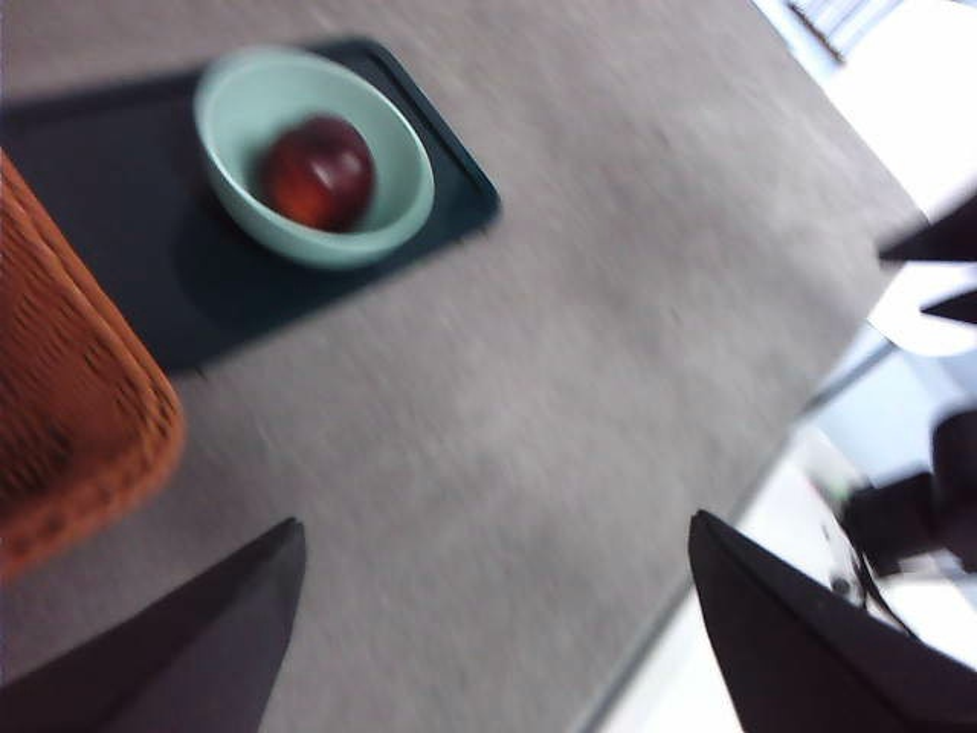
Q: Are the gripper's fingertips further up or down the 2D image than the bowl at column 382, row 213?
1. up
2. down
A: 2
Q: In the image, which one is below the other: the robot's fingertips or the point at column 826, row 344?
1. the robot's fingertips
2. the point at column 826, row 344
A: 1
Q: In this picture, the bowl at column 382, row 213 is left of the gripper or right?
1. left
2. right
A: 1
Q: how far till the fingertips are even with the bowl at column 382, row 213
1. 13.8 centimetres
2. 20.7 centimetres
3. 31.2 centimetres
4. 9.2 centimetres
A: 3
